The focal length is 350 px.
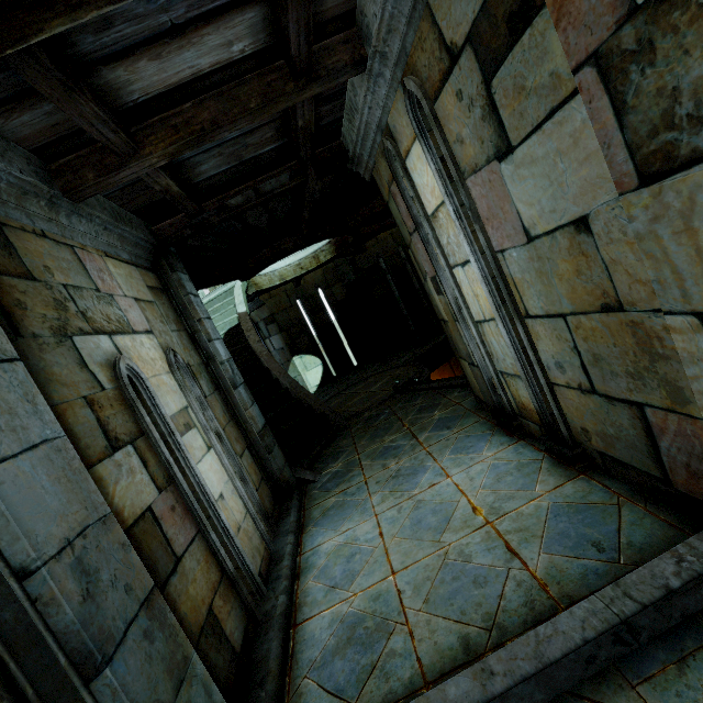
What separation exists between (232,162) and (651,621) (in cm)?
531

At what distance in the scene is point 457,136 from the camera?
2.74m

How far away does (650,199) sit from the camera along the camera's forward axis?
161 centimetres

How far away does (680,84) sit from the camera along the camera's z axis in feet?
4.33

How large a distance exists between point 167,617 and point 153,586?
184 millimetres

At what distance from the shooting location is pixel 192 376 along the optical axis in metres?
4.08

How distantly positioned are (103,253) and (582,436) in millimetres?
4844

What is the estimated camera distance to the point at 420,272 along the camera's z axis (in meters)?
5.20

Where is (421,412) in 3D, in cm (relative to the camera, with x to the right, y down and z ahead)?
(125, 109, 631)

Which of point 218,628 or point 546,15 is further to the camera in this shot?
point 218,628

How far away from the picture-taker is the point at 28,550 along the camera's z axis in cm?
139

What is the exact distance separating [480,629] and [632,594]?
2.96 feet

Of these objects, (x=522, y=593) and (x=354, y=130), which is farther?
(x=354, y=130)

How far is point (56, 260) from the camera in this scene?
276cm

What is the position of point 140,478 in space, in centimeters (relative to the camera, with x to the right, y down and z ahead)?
(-150, 90, 249)

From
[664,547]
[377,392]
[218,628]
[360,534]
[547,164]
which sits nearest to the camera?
[547,164]

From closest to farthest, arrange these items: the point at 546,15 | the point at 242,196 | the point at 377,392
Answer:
the point at 546,15 < the point at 242,196 < the point at 377,392

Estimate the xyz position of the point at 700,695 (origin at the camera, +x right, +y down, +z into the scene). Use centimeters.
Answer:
(153, 151, 155)

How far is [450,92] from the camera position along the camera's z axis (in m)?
2.57

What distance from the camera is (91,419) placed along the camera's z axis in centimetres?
232

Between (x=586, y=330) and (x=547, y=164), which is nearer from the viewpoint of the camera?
(x=547, y=164)

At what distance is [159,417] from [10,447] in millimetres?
1593

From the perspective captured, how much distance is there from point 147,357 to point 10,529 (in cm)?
221
